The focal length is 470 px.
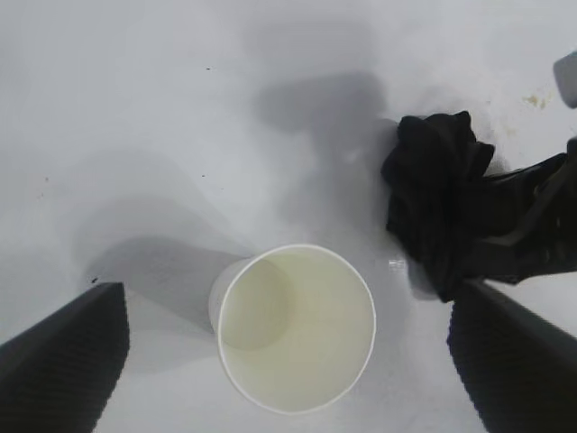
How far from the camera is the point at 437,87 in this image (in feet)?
1.006

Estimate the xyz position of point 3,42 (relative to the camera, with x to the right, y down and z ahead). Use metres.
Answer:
(-0.139, -0.077, 0.224)

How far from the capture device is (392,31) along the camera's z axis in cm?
30.0

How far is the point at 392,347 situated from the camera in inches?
11.25

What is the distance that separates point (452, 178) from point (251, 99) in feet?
0.421

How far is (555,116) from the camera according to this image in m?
0.328

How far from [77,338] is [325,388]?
5.14 inches

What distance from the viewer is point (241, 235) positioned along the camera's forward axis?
258 mm

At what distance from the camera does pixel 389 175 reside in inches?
11.32

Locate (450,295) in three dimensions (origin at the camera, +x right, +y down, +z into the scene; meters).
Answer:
(0.098, 0.057, 0.295)

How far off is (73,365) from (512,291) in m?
0.288

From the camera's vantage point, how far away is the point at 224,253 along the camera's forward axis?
25.4 centimetres

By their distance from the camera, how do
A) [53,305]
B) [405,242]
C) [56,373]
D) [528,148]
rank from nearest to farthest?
[56,373], [53,305], [405,242], [528,148]

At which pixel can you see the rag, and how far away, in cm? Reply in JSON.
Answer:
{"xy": [433, 199], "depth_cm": 28.1}

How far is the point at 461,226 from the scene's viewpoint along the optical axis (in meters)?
0.275

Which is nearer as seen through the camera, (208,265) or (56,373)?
(56,373)

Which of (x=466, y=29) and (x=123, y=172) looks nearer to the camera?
(x=123, y=172)

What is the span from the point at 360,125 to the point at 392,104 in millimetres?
28

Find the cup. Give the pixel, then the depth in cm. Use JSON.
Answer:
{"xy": [297, 329], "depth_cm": 25.7}
